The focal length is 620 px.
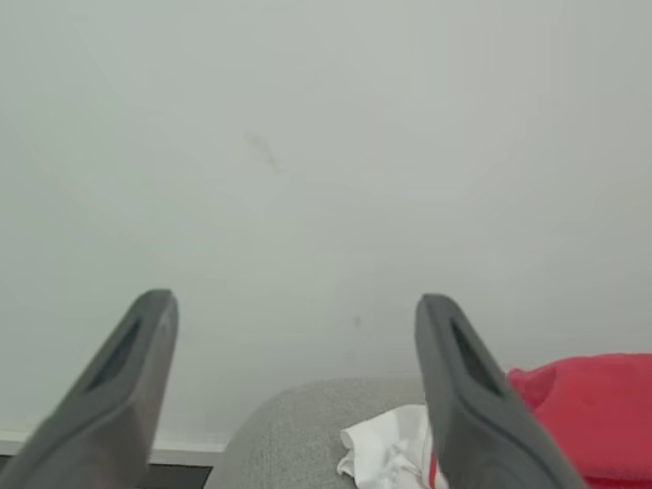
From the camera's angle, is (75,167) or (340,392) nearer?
(340,392)

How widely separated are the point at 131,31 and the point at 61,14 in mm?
60

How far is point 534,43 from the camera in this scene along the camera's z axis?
586 mm

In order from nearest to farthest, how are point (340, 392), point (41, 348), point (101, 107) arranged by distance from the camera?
point (340, 392) → point (101, 107) → point (41, 348)

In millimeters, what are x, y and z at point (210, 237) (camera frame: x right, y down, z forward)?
(-121, -7, 622)

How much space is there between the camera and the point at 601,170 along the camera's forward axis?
2.120 ft

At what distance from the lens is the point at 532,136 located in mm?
623

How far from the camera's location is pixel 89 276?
2.039 ft

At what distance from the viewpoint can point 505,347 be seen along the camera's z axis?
2.386 ft

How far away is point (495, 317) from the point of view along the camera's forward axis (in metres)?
0.706

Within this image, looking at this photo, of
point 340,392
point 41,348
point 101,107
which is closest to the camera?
point 340,392

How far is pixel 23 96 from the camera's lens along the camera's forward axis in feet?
1.786

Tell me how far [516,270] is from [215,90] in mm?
378

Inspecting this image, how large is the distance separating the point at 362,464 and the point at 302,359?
37.0cm

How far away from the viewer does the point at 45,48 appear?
53.2 centimetres

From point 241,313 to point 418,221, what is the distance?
21.6cm

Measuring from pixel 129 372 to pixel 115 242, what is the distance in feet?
1.830

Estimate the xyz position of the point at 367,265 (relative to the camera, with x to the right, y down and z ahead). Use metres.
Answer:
(0.042, 0.023, 0.659)

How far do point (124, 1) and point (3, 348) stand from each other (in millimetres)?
387

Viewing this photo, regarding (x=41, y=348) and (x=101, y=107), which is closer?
(x=101, y=107)

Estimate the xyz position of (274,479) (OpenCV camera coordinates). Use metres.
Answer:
(-0.031, 0.140, 0.353)

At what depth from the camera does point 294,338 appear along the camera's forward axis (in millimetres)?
684
